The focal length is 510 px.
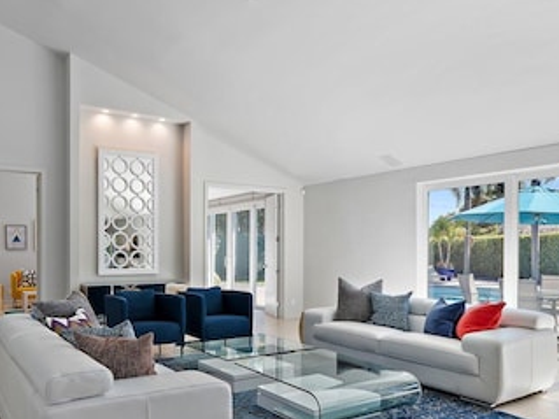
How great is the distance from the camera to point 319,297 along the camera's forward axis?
8.23 meters

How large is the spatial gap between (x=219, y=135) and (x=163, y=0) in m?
2.92

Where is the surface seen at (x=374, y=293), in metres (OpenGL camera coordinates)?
(0.97, -0.90, -5.41)

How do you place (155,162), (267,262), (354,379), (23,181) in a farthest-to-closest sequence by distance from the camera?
(23,181) > (267,262) > (155,162) > (354,379)

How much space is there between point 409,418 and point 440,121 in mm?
3292

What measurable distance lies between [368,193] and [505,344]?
387cm

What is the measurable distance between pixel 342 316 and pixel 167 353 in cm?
192

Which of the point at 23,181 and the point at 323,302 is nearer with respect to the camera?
the point at 323,302

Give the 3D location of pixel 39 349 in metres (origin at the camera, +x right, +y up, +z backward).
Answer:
(-1.20, -0.70, -2.35)

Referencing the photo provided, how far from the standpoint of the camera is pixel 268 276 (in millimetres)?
8773

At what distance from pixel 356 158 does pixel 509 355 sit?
147 inches

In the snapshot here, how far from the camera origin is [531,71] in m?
4.56

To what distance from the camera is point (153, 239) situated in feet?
23.2

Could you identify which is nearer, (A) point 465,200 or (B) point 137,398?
(B) point 137,398

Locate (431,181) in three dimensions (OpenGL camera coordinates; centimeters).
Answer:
(190, 33, -677)

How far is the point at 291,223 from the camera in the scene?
8496mm

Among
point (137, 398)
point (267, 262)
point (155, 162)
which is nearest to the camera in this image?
point (137, 398)

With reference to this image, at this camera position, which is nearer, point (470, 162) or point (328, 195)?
point (470, 162)

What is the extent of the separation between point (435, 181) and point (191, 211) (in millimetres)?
3303

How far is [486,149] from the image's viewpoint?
6018 mm

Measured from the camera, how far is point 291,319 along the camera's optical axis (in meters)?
8.20

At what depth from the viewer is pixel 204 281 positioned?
7.22m

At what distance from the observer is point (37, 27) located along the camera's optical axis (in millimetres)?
5849
